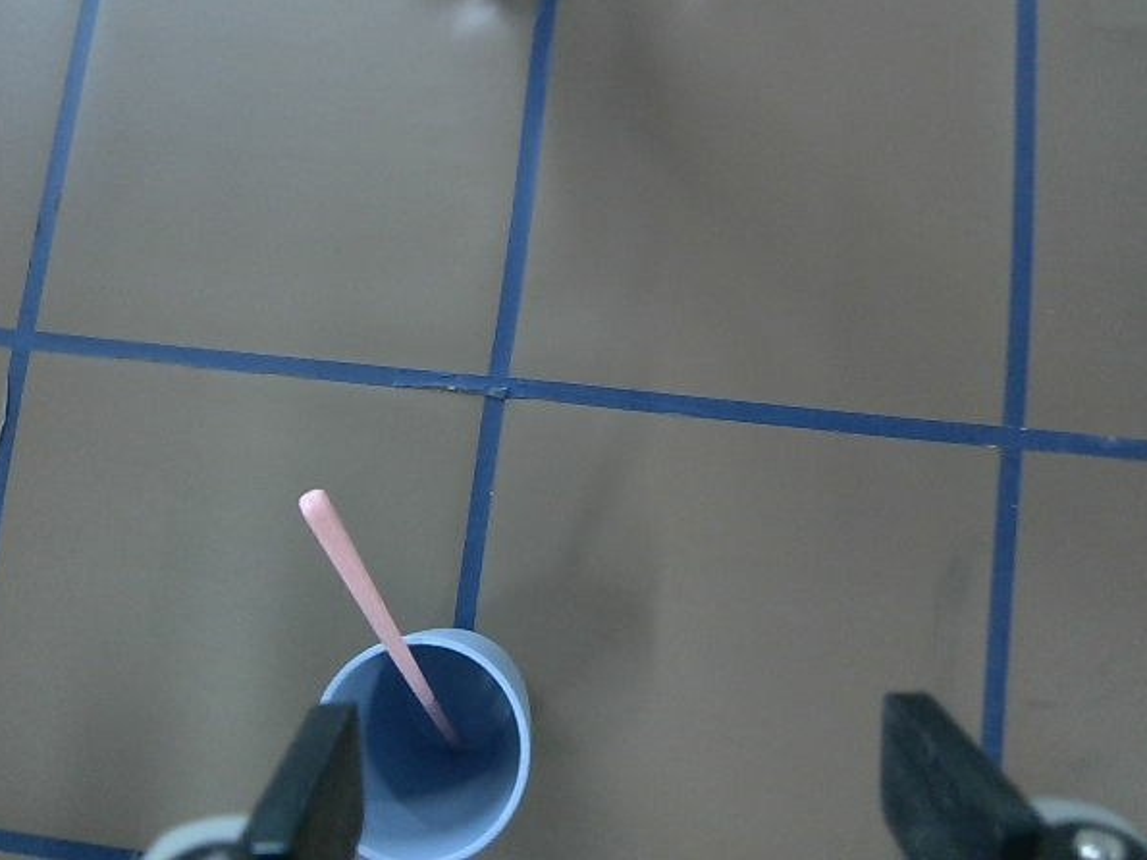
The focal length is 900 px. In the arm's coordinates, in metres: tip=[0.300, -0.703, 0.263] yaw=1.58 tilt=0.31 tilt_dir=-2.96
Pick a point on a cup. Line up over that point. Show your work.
Cup: pixel (440, 801)
Spot straight below the gripper: (612, 632)
Error right in the picture: about -0.072 m
Error up in the picture: about -0.062 m
Picture right, in the arm's axes = (cos(yaw), sin(yaw)) = (cos(1.58), sin(1.58)) = (-0.009, 1.000)
Picture up, in the arm's axes = (-sin(yaw), cos(yaw)) = (-1.000, -0.009)
Move = error right * picture right + error up * picture up = -0.072 * (-0.009, 1.000) + (-0.062) * (-1.000, -0.009) = (0.063, -0.071) m
Target = tip + move = (0.300, -0.703) + (0.063, -0.071) = (0.363, -0.774) m
Distance to move = sqrt(0.063^2 + (-0.071)^2) = 0.095 m
Lined up to begin with (within 0.02 m)? 0.095 >= 0.02, so no
